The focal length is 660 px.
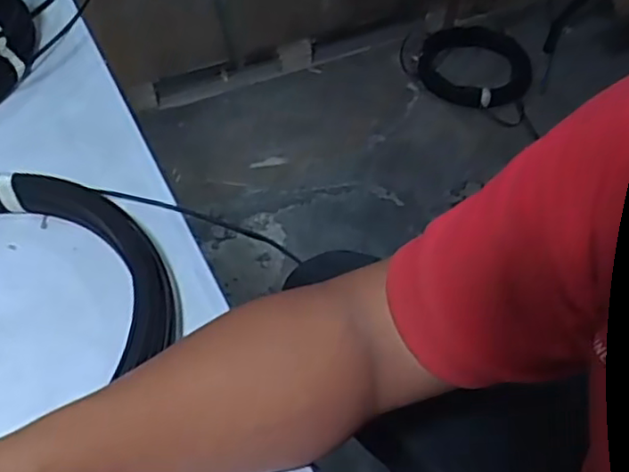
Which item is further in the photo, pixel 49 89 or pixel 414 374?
pixel 49 89

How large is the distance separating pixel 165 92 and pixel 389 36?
2.120ft

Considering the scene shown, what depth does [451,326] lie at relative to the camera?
0.362 meters

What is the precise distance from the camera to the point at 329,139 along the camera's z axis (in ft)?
5.268

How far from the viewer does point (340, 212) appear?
4.815 feet

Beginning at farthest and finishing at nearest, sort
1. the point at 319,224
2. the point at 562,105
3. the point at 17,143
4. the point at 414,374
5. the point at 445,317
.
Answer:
the point at 562,105 → the point at 319,224 → the point at 17,143 → the point at 414,374 → the point at 445,317

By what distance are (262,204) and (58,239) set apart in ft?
3.163

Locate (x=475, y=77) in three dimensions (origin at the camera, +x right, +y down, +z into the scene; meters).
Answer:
(0.418, -0.413, 1.707)

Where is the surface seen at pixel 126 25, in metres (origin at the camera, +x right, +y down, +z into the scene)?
(-0.437, -0.488, 1.524)

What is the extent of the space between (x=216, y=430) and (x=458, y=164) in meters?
1.270

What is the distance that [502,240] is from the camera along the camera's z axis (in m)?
0.346

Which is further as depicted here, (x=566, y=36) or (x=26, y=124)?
(x=566, y=36)

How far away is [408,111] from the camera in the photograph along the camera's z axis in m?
1.657

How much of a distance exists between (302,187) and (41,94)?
36.09 inches

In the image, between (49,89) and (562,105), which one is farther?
(562,105)

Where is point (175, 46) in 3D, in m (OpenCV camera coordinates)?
(-0.340, -0.465, 1.613)

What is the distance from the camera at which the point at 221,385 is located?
13.56 inches

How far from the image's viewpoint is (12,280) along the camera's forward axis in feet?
1.625

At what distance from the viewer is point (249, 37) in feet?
5.469

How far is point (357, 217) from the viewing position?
4.769 feet

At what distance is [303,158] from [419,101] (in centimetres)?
35.4

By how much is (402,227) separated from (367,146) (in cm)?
26.8

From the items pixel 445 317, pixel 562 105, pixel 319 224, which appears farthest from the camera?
pixel 562 105
